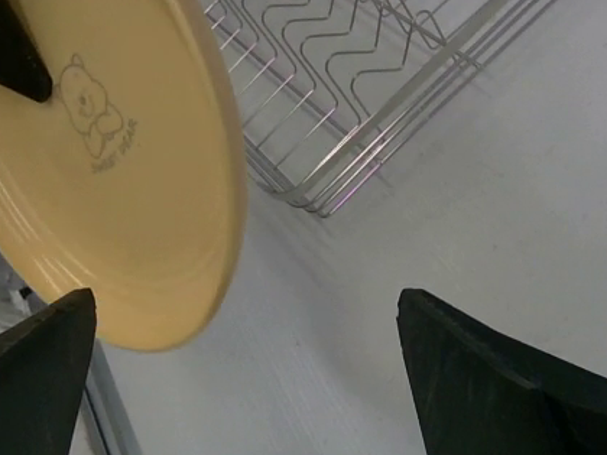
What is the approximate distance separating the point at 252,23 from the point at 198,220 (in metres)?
0.43

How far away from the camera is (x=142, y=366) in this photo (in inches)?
19.40

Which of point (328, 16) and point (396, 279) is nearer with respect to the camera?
point (396, 279)

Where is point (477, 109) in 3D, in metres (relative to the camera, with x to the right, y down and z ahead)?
(0.140, -0.096, 0.470)

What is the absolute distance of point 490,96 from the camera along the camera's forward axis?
1.544 feet

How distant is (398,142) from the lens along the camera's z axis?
1.590 feet

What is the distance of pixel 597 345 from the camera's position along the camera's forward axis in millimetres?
386

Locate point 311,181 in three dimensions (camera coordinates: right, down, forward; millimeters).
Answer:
(6, -40, 489)

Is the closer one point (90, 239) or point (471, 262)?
point (90, 239)

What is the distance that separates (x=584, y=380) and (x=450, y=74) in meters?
0.43

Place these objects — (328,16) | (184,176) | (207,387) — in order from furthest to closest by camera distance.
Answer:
(328,16) > (207,387) > (184,176)

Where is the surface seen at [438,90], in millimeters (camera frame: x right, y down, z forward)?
(113, -116, 488)

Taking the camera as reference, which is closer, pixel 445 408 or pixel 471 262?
pixel 445 408

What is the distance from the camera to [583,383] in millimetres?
87

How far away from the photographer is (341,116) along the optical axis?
1.679 feet

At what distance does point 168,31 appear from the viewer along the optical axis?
7.13 inches

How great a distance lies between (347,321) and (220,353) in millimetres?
111

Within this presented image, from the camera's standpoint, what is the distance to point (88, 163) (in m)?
0.24

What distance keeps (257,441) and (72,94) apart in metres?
0.31

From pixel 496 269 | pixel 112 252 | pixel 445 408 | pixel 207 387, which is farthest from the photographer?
pixel 207 387

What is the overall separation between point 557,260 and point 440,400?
0.33 meters

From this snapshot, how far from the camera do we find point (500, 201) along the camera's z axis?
1.441ft

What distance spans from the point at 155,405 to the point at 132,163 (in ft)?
1.03
